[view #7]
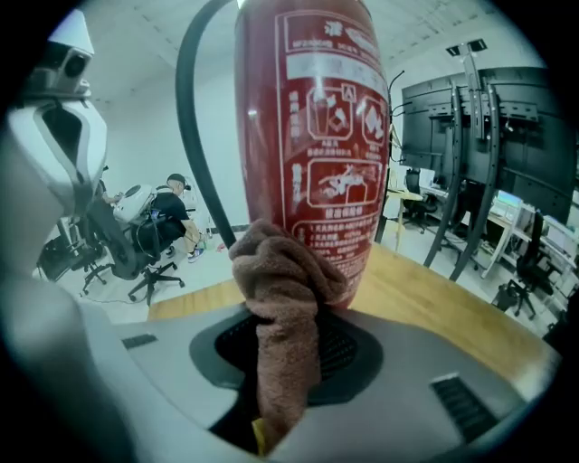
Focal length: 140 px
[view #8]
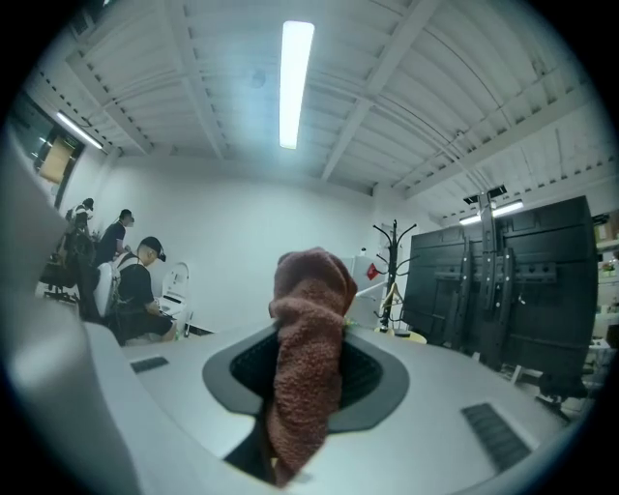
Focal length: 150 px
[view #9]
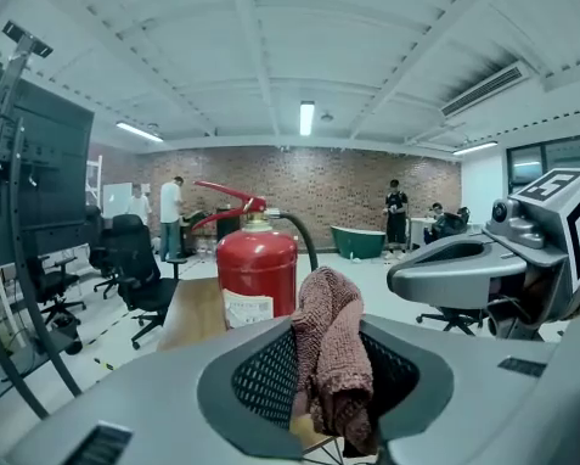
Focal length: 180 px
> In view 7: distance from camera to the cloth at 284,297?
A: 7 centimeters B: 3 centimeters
A: 7 centimeters
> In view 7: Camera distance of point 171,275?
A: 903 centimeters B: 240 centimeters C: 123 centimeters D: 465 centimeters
C: 123 centimeters
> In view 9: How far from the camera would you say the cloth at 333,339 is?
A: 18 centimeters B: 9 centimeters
B: 9 centimeters
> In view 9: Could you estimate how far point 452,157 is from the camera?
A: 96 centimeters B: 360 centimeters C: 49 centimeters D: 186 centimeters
B: 360 centimeters
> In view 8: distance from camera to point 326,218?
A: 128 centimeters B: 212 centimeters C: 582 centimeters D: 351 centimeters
B: 212 centimeters
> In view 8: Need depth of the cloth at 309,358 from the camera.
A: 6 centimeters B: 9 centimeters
A: 6 centimeters
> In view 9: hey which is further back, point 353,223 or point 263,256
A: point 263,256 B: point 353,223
B: point 353,223
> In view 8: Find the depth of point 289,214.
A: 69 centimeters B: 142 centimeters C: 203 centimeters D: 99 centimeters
C: 203 centimeters
